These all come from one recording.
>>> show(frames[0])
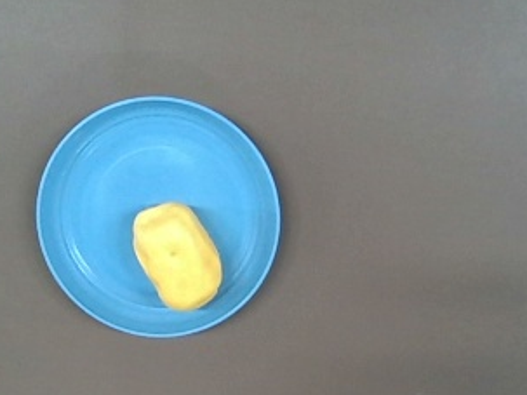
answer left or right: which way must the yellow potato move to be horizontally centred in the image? right
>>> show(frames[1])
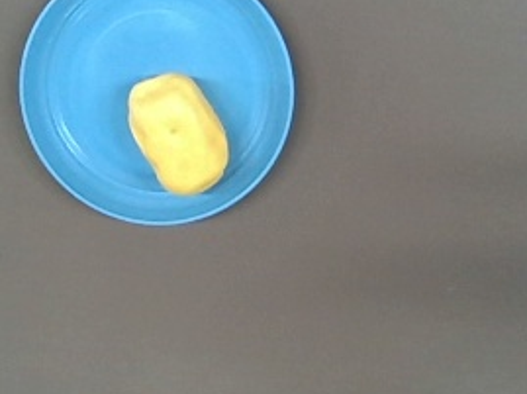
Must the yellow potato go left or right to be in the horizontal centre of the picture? right
